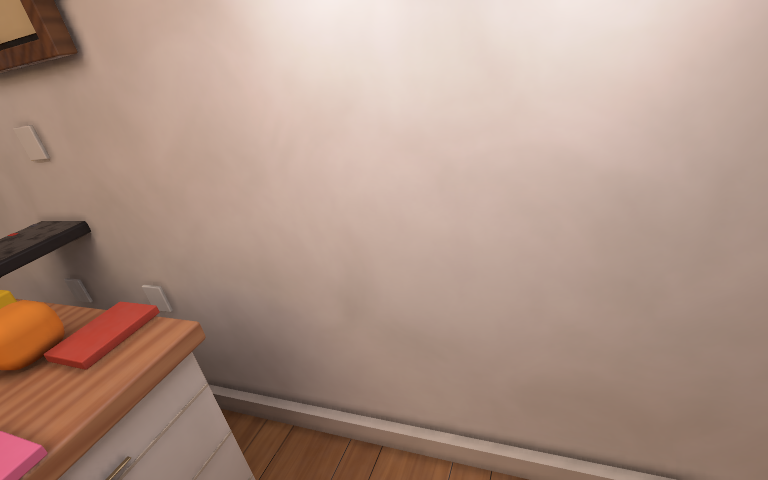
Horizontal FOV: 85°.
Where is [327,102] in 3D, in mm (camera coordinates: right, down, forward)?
(-136, -331, 1015)

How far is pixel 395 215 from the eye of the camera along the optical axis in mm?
1099

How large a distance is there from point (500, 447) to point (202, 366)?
1260mm

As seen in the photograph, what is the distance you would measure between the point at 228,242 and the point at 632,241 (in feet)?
3.77

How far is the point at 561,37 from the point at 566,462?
117.5 centimetres

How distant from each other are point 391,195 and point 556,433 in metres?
0.88

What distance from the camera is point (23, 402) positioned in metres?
0.92

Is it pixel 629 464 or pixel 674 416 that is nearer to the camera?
pixel 674 416

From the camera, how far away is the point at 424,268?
1.15 m

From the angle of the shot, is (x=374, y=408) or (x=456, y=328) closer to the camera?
(x=456, y=328)

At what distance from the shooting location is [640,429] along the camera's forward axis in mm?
1145

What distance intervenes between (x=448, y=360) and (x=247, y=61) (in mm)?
997

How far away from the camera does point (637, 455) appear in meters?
1.19

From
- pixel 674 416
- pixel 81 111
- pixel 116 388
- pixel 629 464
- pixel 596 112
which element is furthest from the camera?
pixel 81 111

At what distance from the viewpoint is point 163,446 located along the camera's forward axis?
3.366ft

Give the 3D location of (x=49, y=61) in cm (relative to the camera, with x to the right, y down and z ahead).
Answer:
(-101.8, -54.3, 128.2)

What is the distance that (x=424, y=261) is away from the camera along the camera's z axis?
1.14 m

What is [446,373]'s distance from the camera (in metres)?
1.31

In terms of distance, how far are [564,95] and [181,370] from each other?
109.3 cm

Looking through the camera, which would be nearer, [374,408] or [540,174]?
[540,174]

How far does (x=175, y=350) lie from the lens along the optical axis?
1.02 metres

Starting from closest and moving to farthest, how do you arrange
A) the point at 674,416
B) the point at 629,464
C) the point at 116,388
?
the point at 116,388 < the point at 674,416 < the point at 629,464

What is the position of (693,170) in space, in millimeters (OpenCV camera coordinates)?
(594, -133, 807)
